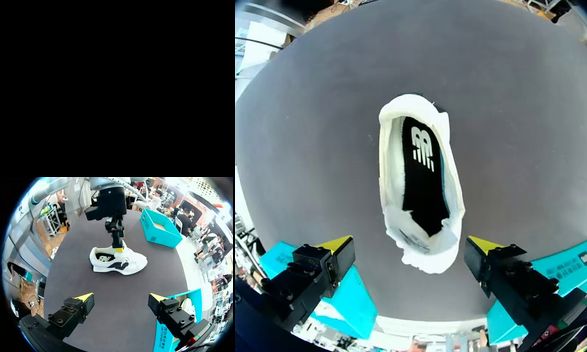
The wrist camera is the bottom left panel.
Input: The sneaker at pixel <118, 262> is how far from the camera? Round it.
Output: Approx. 0.32 m.
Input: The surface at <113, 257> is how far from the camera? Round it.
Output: Approx. 0.37 m.
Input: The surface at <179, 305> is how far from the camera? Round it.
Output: Approx. 0.35 m.
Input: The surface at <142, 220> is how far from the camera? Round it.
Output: Approx. 0.62 m.
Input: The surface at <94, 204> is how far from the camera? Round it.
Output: Approx. 1.99 m.
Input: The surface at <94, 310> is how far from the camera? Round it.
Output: Approx. 0.29 m.
